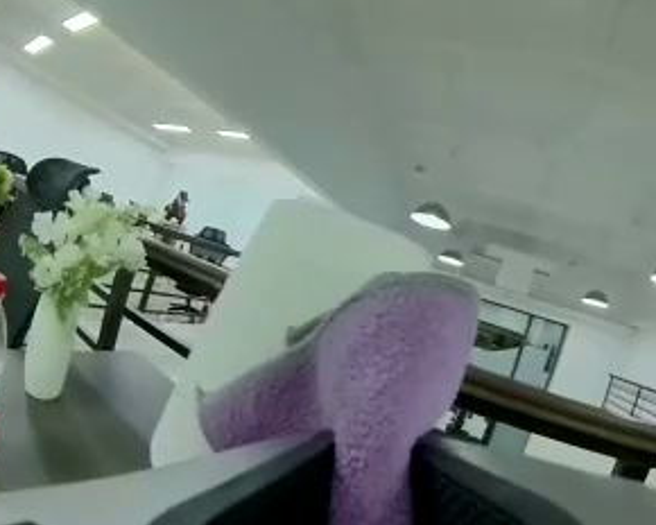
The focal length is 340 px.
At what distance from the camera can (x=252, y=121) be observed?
11.156 feet

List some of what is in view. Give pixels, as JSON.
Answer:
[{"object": "white shade", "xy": [288, 283]}, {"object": "cloth", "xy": [365, 437]}]

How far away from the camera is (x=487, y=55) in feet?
8.755

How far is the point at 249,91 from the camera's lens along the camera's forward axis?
10.272ft

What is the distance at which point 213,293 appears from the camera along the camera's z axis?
0.833m

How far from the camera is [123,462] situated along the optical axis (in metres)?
0.410

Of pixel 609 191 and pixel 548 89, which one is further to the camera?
pixel 609 191

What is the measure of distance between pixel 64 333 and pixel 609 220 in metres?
5.727

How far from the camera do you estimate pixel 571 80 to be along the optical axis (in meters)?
2.441

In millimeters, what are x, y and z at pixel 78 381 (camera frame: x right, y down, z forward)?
(-473, 219, 558)

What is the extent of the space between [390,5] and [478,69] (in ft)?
3.442

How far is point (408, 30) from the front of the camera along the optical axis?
2790 mm

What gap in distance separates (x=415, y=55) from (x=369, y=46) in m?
0.498

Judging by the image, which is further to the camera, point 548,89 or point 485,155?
point 485,155

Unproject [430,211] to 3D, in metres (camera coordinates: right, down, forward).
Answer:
(1.248, -0.627, 3.988)

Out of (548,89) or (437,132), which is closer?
(548,89)

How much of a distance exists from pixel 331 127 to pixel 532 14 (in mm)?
2756

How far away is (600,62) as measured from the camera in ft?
6.866
